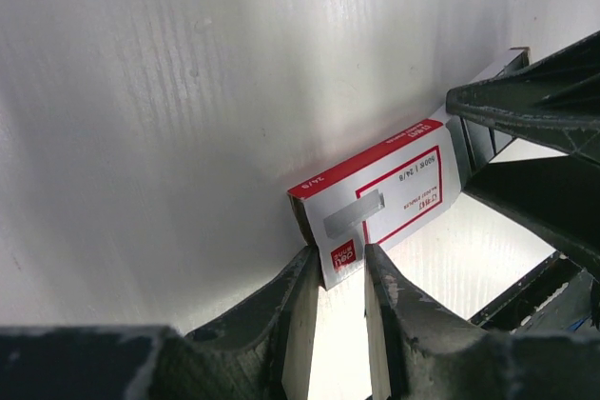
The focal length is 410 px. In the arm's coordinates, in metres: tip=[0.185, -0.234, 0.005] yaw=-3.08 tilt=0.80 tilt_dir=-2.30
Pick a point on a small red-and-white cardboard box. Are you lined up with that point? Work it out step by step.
Small red-and-white cardboard box: pixel (374, 198)
Where the gripper would land if lowered straight down: (337, 250)
Error right in the image ≈ 0.013 m
Error up in the image ≈ 0.019 m
Image right, in the arm's axes = (cos(yaw), sin(yaw)) = (cos(-3.08), sin(-3.08)) = (-0.998, -0.062)
Image up, in the arm's axes = (-sin(yaw), cos(yaw)) = (0.062, -0.998)
Move = error right × image right + error up × image up = 0.013 × (-0.998, -0.062) + 0.019 × (0.062, -0.998) = (-0.012, -0.020) m
Target = tip + move = (0.185, -0.234) + (-0.012, -0.020) = (0.173, -0.254) m
Distance to move = √((-0.012)² + (-0.020)²) = 0.023 m
Lined up (within 0.02 m)? 0.023 ≥ 0.02, so no
